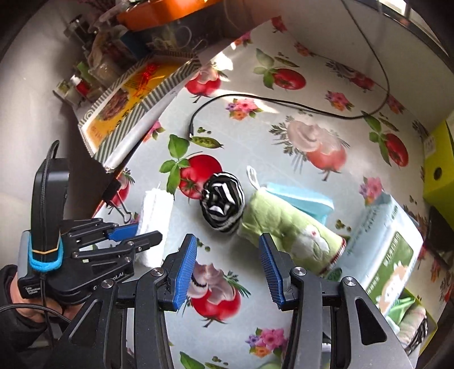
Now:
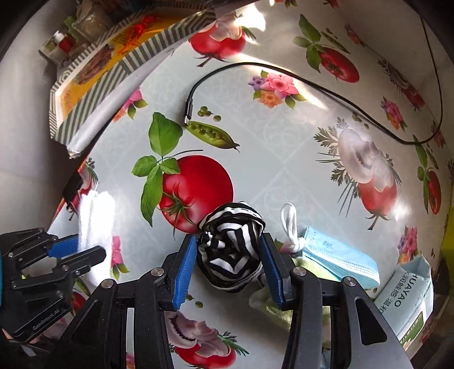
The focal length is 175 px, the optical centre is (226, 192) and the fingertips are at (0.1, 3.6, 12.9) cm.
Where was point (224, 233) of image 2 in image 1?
[214, 189]
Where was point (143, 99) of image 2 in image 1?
[162, 127]
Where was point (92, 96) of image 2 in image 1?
[122, 128]
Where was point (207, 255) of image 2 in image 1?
[207, 206]
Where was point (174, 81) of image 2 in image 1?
[180, 114]
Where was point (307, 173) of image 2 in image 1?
[267, 152]
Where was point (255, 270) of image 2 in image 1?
[237, 213]
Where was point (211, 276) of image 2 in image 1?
[211, 220]
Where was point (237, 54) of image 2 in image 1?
[217, 90]
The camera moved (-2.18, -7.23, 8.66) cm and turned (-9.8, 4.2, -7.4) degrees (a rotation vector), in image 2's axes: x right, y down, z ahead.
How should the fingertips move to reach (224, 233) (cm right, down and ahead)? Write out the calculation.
Match in image 1: (214, 189)
Lens distortion: small
Corrected for the turn = (214, 189) rotated by (9.8, -4.2, 7.4) degrees = (203, 156)
Parallax in y = 156 − 233 = -77 px
Pixels from centre = 156 − 192 = -36 px
Depth = (focal length × move down − pixels from centre × move ahead) / parallax = (175 × (-7.23) − (-36) × 8.66) / (-77) = (-1265.25 − (-311.76)) / (-77) = -953.49 / (-77) = 12.4 cm
Right of the camera = (x − centre x) × depth / focal length = (224 − 226) × 12.4 / 175 = -0.1 cm
Down from the camera = (y − centre y) × depth / focal length = (233 − 192) × 12.4 / 175 = 2.9 cm
Offset = (right, down, depth) − fingertips = (-0.1, 2.9, 12.4) − (0.1, 3.6, 12.9) = (-0.2, -0.7, -0.5) cm
Is that point where the fingertips would close? yes
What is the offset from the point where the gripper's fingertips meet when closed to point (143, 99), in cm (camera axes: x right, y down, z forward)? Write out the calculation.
Match in image 1: (162, 127)
Lens distortion: too large to triangulate
Estimated depth ≈ 15.8 cm
Right of the camera ≈ -9.2 cm
Down from the camera ≈ -10.3 cm
Offset = (right, down, depth) − fingertips = (-9.2, -10.3, 15.8) − (0.1, 3.6, 12.9) = (-9.3, -13.9, 2.9) cm
Is that point where the fingertips would close? no
